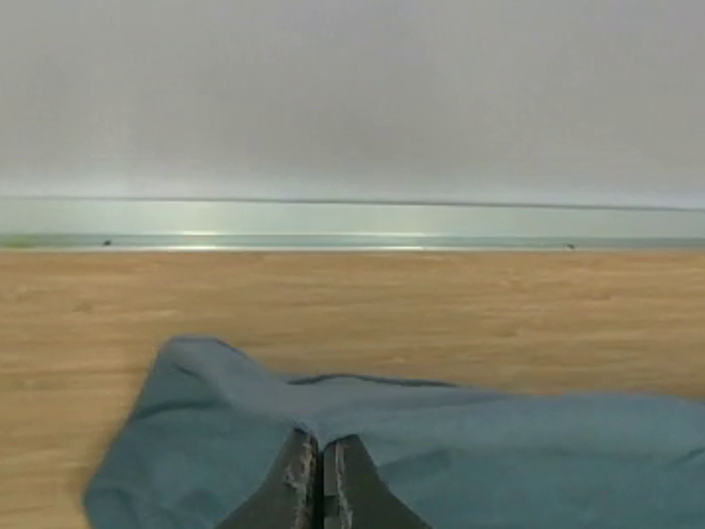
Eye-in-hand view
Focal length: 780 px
1. How far away does the spot at (441,97) sit from the point where this was shot? Reply in plain English.
The spot at (441,97) appears at a camera distance of 389 millimeters.
2. I'm wondering how far the spot at (561,482) is from the spot at (445,271). Reply in plain English.
distance from the spot at (445,271) to the spot at (561,482) is roughly 135 millimeters
3. Does the spot at (672,299) or the spot at (561,482) sit farther from the camera? Reply in plain English.
Comparing the spot at (561,482) and the spot at (672,299), the more distant object is the spot at (672,299).
4. Please tell me the depth of the spot at (478,362) as seen from the camera. Reply in plain English.
Seen from the camera, the spot at (478,362) lies at a depth of 433 millimeters.
